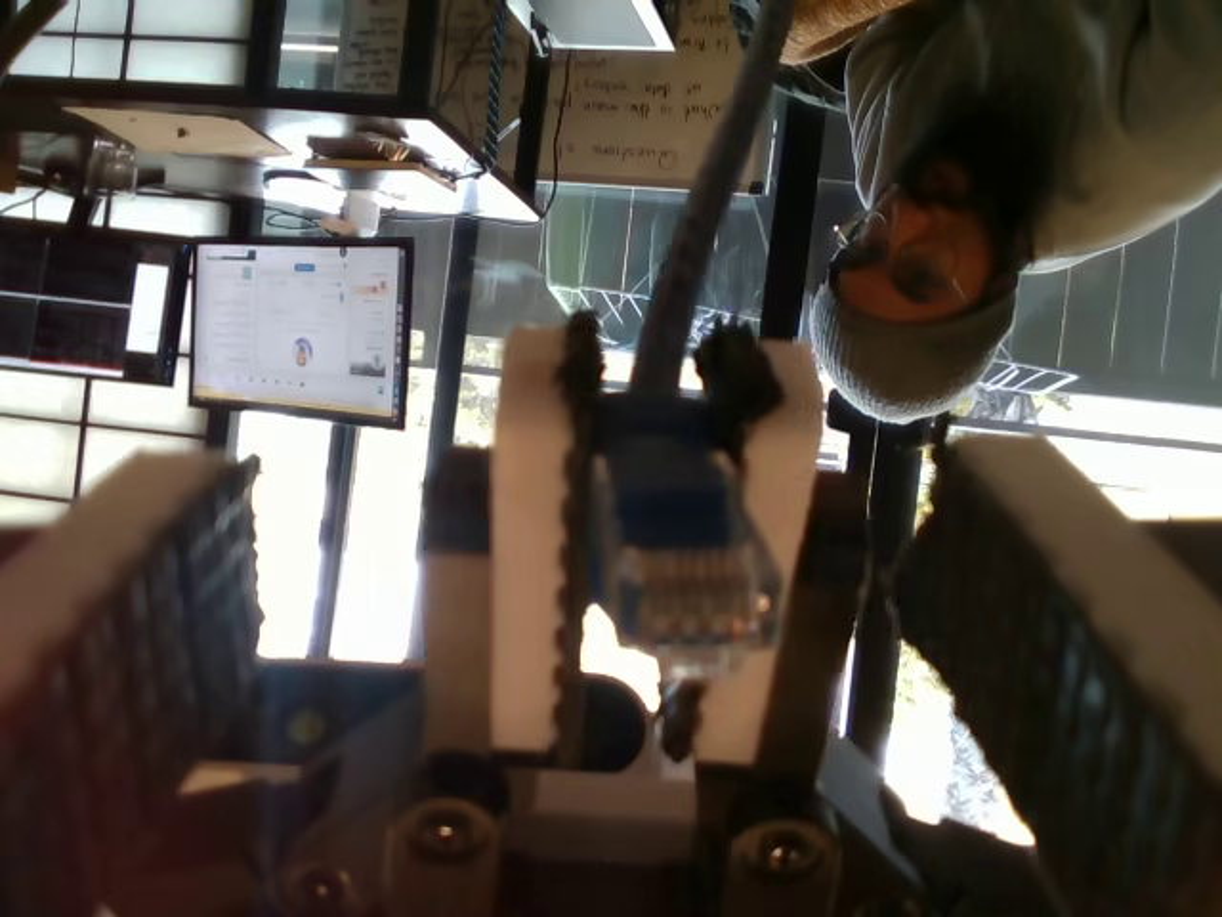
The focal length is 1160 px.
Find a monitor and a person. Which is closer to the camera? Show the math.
Monitor: pixel (304, 331), depth ≈ 209.5 cm
Person: pixel (953, 174), depth ≈ 115.2 cm
Compare the depths: 115.2 < 209.5
Answer: person
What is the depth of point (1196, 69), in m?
1.033
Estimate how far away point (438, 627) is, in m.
0.128
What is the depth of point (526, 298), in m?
2.684
